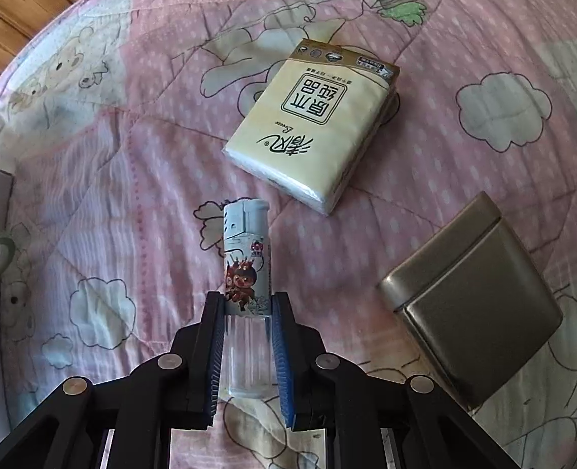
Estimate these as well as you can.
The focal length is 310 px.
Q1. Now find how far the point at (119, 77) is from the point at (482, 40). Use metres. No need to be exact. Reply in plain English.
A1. Roughly 0.26m in a straight line.

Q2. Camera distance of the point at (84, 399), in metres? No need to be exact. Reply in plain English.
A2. 0.06m or so.

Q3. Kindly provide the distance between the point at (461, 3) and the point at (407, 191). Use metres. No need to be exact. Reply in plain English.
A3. Looks like 0.15m.

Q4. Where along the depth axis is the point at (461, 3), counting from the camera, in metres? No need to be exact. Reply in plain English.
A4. It's roughly 0.14m from the lens.

